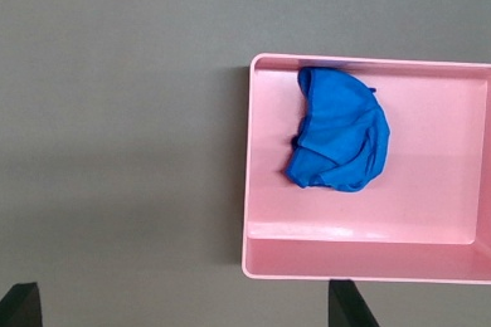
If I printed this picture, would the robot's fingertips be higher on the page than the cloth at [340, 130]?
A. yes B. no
B
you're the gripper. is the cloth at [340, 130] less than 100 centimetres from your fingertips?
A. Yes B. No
A
